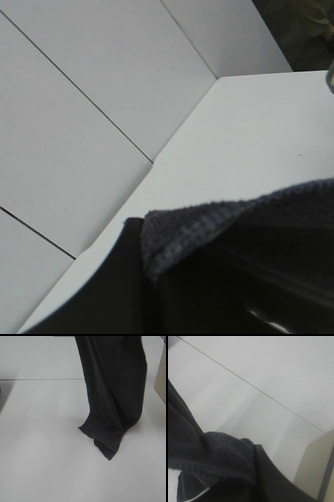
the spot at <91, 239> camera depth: 109.7 cm
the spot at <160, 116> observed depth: 117.7 cm
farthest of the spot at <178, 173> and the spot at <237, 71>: the spot at <237, 71>
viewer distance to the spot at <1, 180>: 90.6 cm
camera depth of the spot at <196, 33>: 120.4 cm
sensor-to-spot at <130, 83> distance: 108.6 cm
